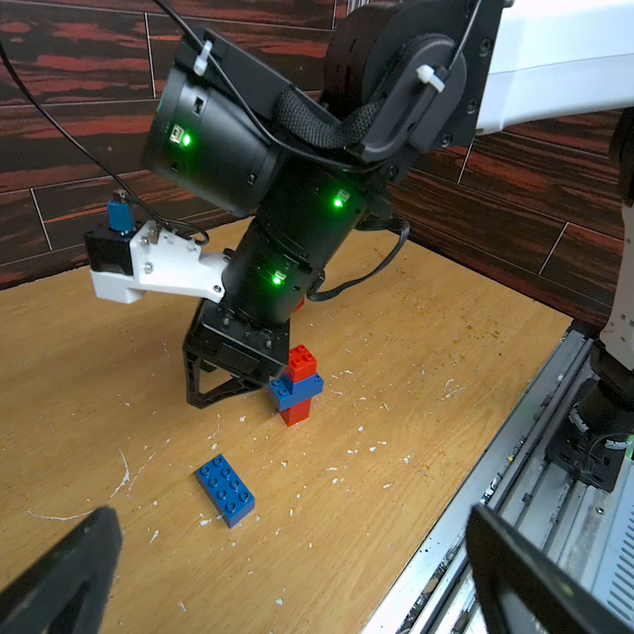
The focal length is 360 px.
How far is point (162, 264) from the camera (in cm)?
23.6
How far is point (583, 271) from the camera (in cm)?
68.8
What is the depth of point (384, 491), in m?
0.41
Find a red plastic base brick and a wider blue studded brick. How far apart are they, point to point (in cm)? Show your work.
Red plastic base brick: pixel (298, 412), depth ~ 44.9 cm
Wider blue studded brick: pixel (227, 492), depth ~ 36.8 cm
Gap across the image ~ 9.5 cm
Depth gap = 44.9 - 36.8 = 8.1 cm
Straight-line distance = sqrt(gap across the image**2 + depth gap**2) = sqrt(9.5**2 + 8.1**2) = 12.5 cm
